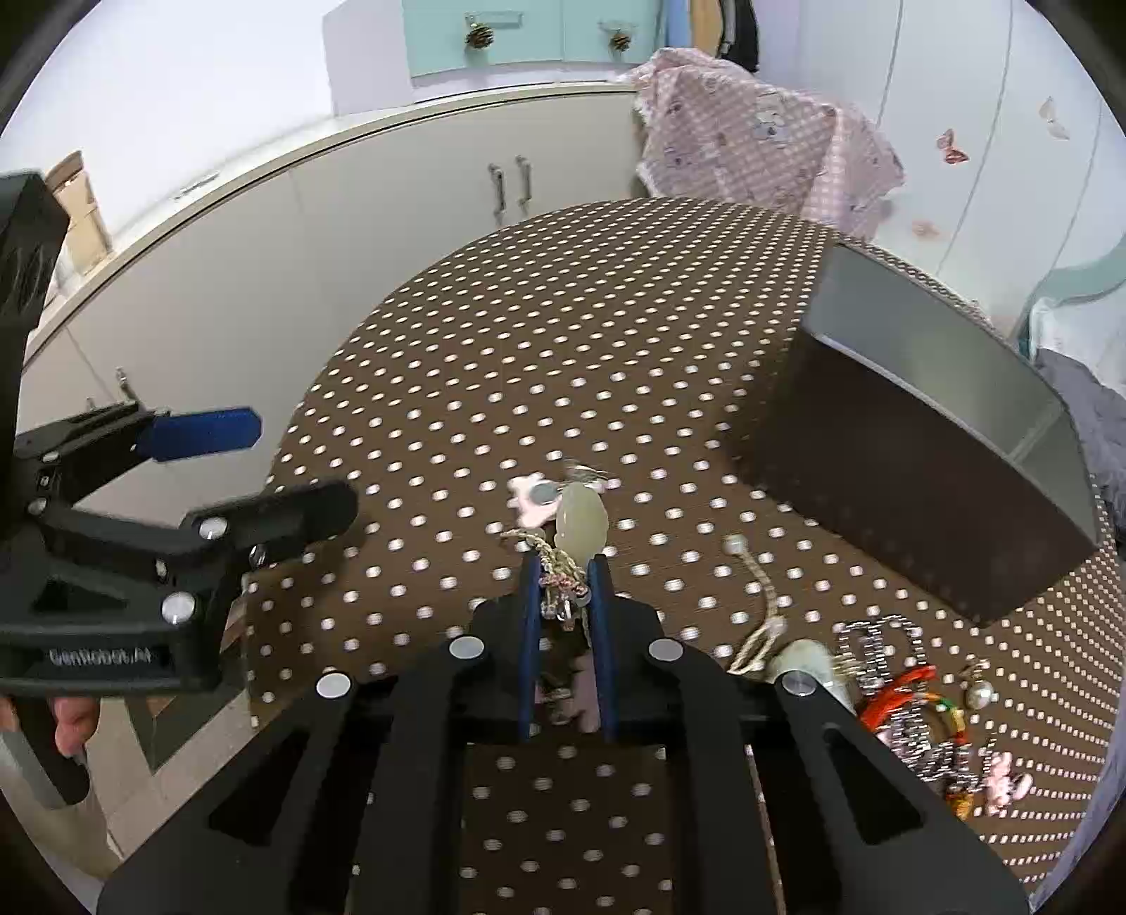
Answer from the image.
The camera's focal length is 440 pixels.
The true length of the pale jade pendant at pixel (580,519), not its pixel size, is 0.025 m.
For the pale jade pendant at pixel (580,519), the width is 0.017 m.
The camera's distance to the pale jade pendant at pixel (580,519) comes out to 0.133 m.
